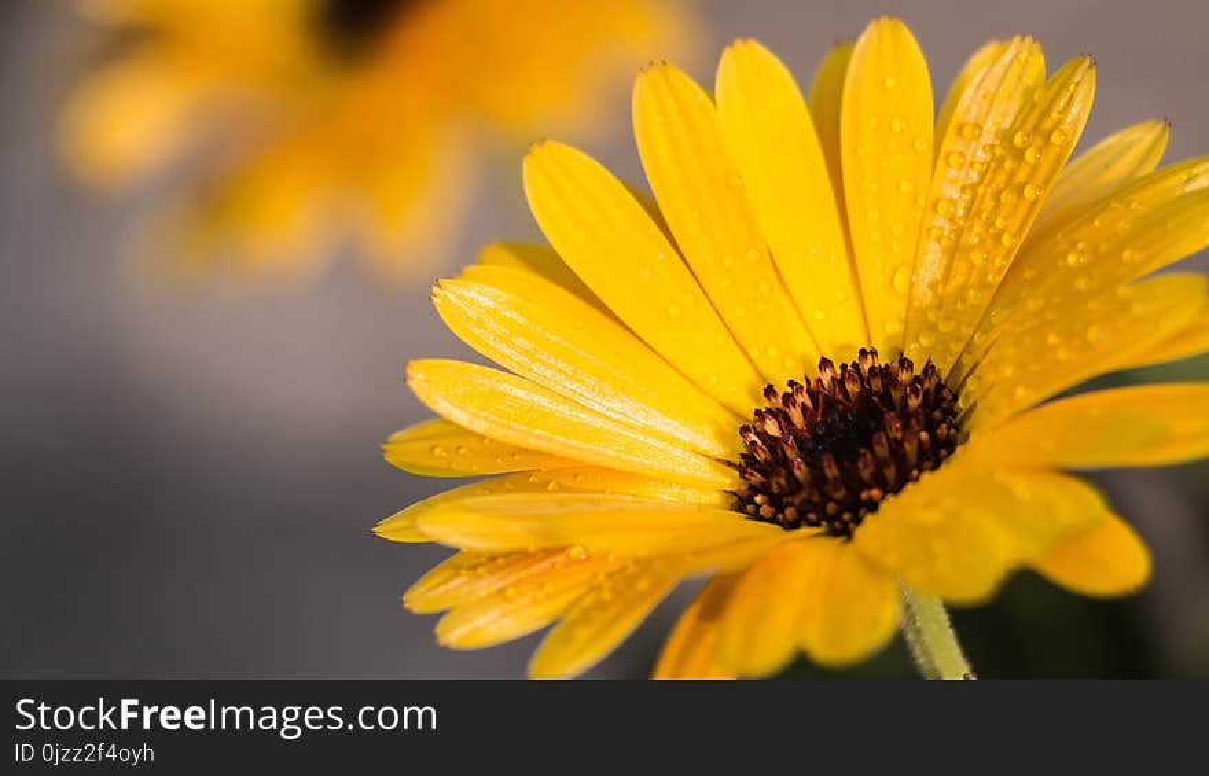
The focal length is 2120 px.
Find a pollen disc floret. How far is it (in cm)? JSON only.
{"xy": [844, 441], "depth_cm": 15.4}
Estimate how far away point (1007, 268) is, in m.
0.140
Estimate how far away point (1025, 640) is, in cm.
19.2
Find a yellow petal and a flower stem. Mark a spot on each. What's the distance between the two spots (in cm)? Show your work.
Yellow petal: pixel (587, 523), depth ≈ 11.9 cm
Flower stem: pixel (933, 639), depth ≈ 12.3 cm
Gap across the image ≈ 2.1 cm
Depth gap = 12.3 - 11.9 = 0.4 cm
Straight-line distance = √(gap across the image² + depth gap²) = √(2.1² + 0.4²) = 2.1 cm
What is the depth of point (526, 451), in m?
0.138
